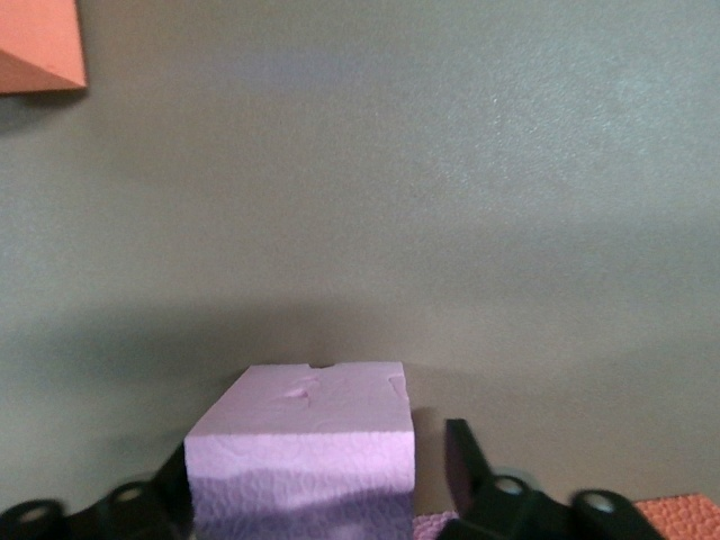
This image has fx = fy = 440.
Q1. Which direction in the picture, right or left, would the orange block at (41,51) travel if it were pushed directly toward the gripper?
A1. Right.

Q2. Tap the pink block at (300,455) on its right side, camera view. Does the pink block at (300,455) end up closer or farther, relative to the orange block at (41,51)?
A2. Closer.

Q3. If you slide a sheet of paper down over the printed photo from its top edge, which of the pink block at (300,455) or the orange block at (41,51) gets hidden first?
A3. The orange block.

